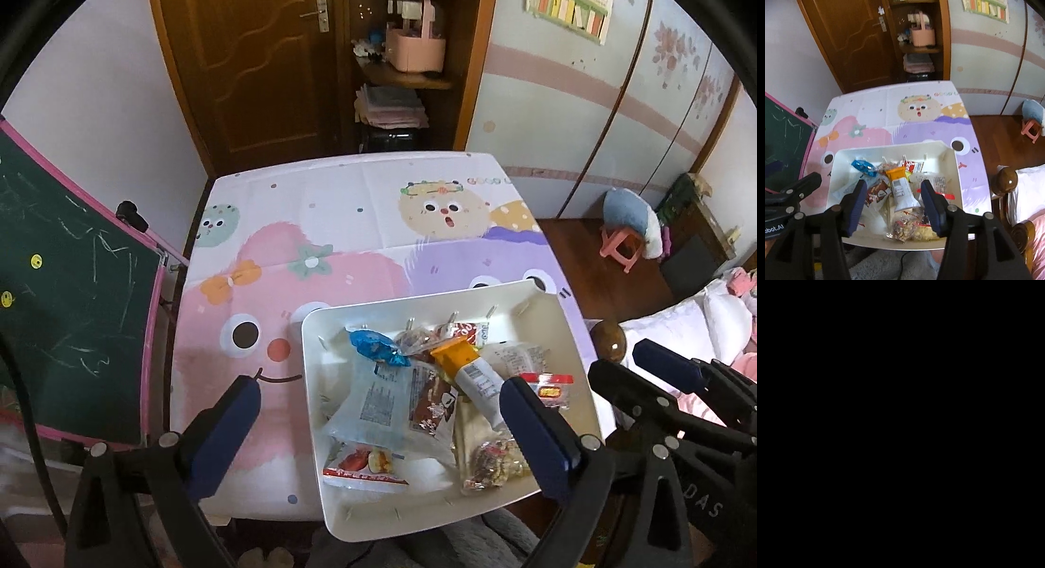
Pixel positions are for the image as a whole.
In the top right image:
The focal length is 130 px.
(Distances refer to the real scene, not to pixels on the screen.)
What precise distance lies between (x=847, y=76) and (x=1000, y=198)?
1.933 metres

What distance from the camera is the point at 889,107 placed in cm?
53.2

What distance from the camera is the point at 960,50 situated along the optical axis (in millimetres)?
727

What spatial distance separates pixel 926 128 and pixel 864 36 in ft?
4.462

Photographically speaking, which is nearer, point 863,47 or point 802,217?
point 802,217

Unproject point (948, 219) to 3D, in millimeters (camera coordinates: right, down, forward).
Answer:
(30, 51, 72)

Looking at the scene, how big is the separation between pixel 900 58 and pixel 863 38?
48.8 centimetres

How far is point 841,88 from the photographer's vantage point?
161.7cm

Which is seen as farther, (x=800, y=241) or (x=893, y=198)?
(x=893, y=198)

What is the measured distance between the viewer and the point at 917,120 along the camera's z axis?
474mm

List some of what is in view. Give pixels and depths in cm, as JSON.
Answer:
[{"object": "orange-capped packet", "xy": [901, 189], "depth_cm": 27.0}]

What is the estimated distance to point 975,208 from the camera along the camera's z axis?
28.5 cm

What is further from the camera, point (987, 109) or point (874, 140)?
point (987, 109)

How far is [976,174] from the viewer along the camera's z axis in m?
0.338

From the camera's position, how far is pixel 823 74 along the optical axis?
122.1 centimetres

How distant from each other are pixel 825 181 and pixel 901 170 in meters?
0.280

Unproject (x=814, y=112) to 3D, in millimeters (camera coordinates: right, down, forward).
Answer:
(-922, -301, 1105)

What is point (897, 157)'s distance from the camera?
1.207 feet
